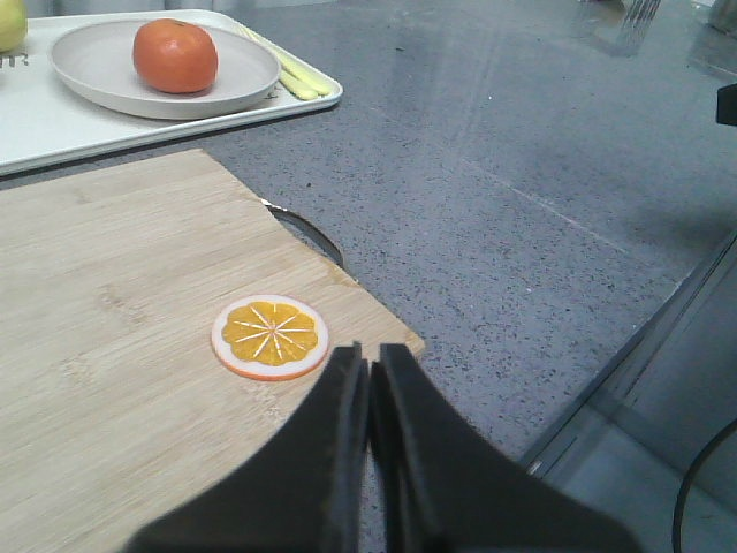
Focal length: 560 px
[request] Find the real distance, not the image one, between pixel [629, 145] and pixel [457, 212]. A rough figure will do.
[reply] Approx. 277 millimetres
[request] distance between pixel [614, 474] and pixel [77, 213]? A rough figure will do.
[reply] Approx. 1184 millimetres
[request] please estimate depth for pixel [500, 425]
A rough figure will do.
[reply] Approx. 289 millimetres
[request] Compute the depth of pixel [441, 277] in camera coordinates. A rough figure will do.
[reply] Approx. 378 millimetres
